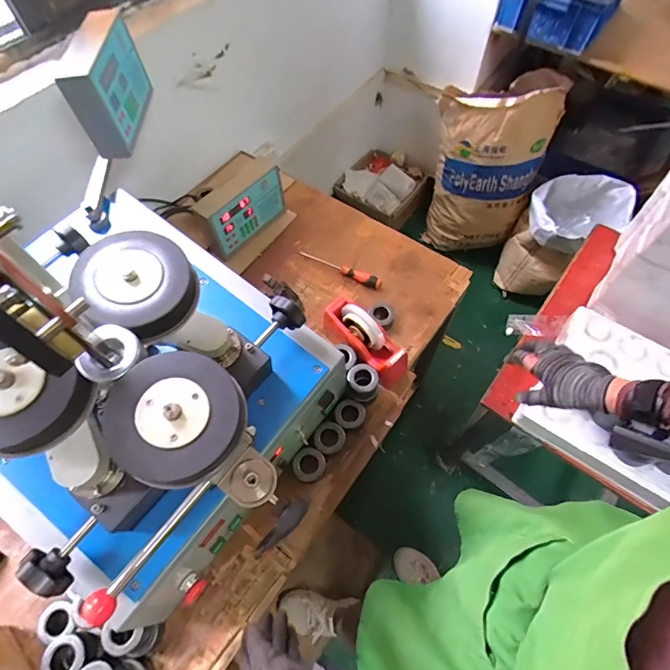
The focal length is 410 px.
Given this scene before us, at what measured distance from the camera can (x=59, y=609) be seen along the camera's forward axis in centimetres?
65.8

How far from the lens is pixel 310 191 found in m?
1.10

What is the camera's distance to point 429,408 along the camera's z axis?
4.777 ft

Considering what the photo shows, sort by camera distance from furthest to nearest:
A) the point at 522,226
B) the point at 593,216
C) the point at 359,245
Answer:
the point at 522,226 → the point at 593,216 → the point at 359,245

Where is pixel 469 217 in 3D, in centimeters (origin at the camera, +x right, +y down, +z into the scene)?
(51.9, -45.2, 158.7)

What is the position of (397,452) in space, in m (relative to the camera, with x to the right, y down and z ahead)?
(0.215, 0.405, 1.420)

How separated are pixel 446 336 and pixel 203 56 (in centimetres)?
119.2

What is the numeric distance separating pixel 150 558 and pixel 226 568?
191 millimetres

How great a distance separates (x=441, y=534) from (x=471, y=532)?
559mm

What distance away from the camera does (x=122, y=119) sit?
0.74 metres

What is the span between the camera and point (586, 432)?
0.71 meters

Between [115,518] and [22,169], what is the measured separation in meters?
0.69

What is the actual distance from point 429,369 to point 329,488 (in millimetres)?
834

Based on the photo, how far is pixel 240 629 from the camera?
67.7 centimetres

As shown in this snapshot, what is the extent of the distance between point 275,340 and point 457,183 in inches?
45.17

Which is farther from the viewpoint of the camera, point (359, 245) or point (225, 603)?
point (359, 245)

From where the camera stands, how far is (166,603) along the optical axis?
62.4 centimetres

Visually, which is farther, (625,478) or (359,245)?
(359,245)

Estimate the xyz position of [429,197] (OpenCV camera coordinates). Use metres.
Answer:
(0.406, -0.592, 1.775)

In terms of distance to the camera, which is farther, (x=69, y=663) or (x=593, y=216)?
(x=593, y=216)

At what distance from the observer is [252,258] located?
103.7 cm

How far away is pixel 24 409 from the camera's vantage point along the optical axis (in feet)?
1.35

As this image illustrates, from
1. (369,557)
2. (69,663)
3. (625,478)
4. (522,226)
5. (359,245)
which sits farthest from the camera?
(522,226)
